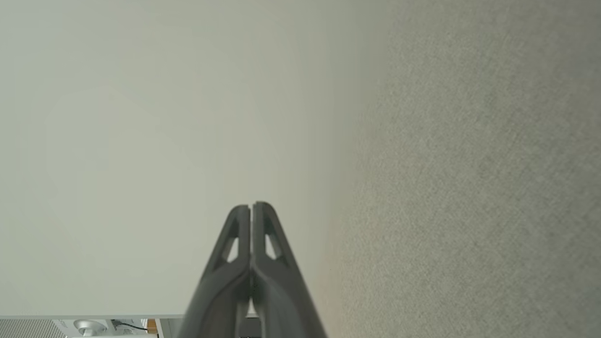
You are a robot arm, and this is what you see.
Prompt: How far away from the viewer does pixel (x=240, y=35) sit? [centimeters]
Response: 61.1 centimeters

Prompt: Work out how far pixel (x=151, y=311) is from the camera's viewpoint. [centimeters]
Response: 103.2 centimeters

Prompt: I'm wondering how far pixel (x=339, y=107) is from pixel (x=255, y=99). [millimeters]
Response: 165 millimeters

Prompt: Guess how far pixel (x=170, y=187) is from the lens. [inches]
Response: 30.8 inches

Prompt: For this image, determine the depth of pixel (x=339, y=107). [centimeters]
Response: 71.2 centimeters

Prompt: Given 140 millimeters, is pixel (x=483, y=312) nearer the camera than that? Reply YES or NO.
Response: NO

